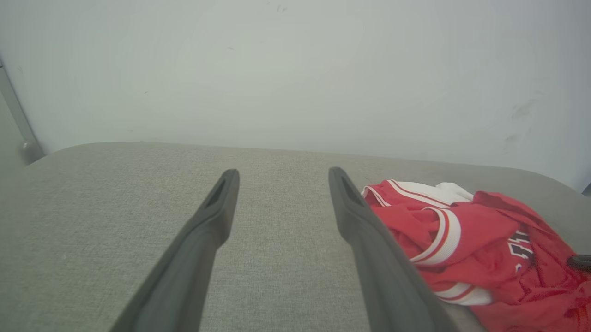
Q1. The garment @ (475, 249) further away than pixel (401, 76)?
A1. No

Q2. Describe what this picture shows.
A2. Two dark gripper fingers reach over a grey surface in front of a pale wall, with a crumpled red and white garment lying on the right.

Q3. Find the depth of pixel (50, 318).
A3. 16 cm

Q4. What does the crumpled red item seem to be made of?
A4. It seems to be made of fabric.

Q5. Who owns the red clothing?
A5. The photo doesn't show who owns it, so I can't tell.

